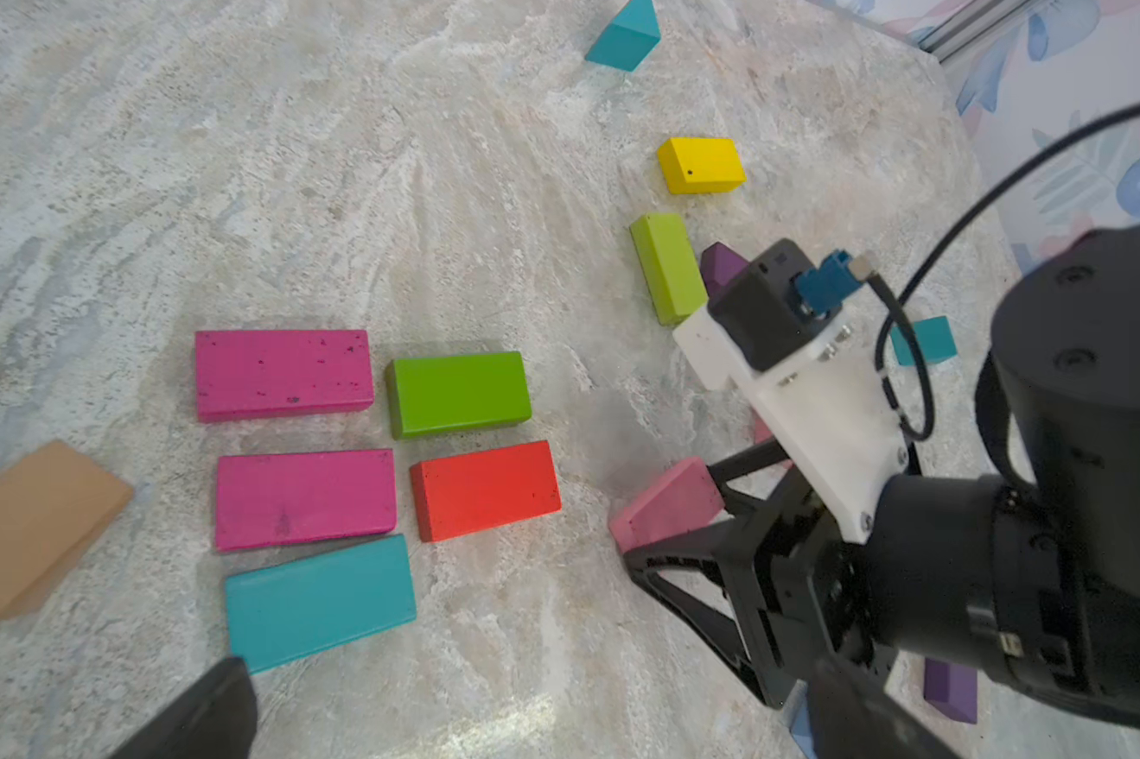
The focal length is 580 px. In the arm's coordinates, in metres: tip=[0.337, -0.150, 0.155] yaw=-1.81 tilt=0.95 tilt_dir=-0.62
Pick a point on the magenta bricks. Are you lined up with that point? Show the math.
Magenta bricks: at (282, 374)
Spot straight below the gripper: (361, 639)
Error right in the image ≈ -0.039 m
Error up in the image ≈ 0.084 m
Image right, in the arm's axes = (cos(yaw), sin(yaw)) = (cos(-1.81), sin(-1.81)) = (-0.237, -0.972)
Image up, in the arm's axes = (-sin(yaw), cos(yaw)) = (0.972, -0.237)
Move = error right × image right + error up × image up = -0.039 × (-0.237, -0.972) + 0.084 × (0.972, -0.237) = (0.091, 0.018) m
Goal = tip + move = (0.337, -0.150) + (0.091, 0.018) = (0.428, -0.132) m
Distance to move = √(0.091² + 0.018²) = 0.093 m
Lined up (within 0.02 m)? 0.093 ≥ 0.02, so no
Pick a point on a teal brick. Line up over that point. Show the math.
Teal brick: at (317, 602)
Spot straight below the gripper: (361, 639)
Error right in the image ≈ -0.016 m
Error up in the image ≈ 0.011 m
Image right, in the arm's axes = (cos(yaw), sin(yaw)) = (cos(-1.81), sin(-1.81)) = (-0.237, -0.972)
Image up, in the arm's axes = (-sin(yaw), cos(yaw)) = (0.972, -0.237)
Move = error right × image right + error up × image up = -0.016 × (-0.237, -0.972) + 0.011 × (0.972, -0.237) = (0.014, 0.013) m
Goal = tip + move = (0.337, -0.150) + (0.014, 0.013) = (0.351, -0.137) m
Distance to move = √(0.014² + 0.013²) = 0.019 m
Lined up already (within 0.02 m)? 0.019 < 0.02, so yes
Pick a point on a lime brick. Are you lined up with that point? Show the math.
Lime brick: at (664, 268)
Spot straight below the gripper: (361, 639)
Error right in the image ≈ 0.148 m
Error up in the image ≈ 0.174 m
Image right, in the arm's axes = (cos(yaw), sin(yaw)) = (cos(-1.81), sin(-1.81)) = (-0.237, -0.972)
Image up, in the arm's axes = (-sin(yaw), cos(yaw)) = (0.972, -0.237)
Move = error right × image right + error up × image up = 0.148 × (-0.237, -0.972) + 0.174 × (0.972, -0.237) = (0.134, -0.185) m
Goal = tip + move = (0.337, -0.150) + (0.134, -0.185) = (0.471, -0.335) m
Distance to move = √(0.134² + (-0.185)²) = 0.228 m
Lined up (within 0.02 m)? 0.228 ≥ 0.02, so no
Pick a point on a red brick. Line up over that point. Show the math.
Red brick: at (484, 488)
Spot straight below the gripper: (361, 639)
Error right in the image ≈ 0.044 m
Error up in the image ≈ 0.052 m
Image right, in the arm's axes = (cos(yaw), sin(yaw)) = (cos(-1.81), sin(-1.81)) = (-0.237, -0.972)
Image up, in the arm's axes = (-sin(yaw), cos(yaw)) = (0.972, -0.237)
Move = error right × image right + error up × image up = 0.044 × (-0.237, -0.972) + 0.052 × (0.972, -0.237) = (0.040, -0.055) m
Goal = tip + move = (0.337, -0.150) + (0.040, -0.055) = (0.377, -0.205) m
Distance to move = √(0.040² + (-0.055)²) = 0.068 m
Lined up already (within 0.02 m)? 0.068 ≥ 0.02, so no
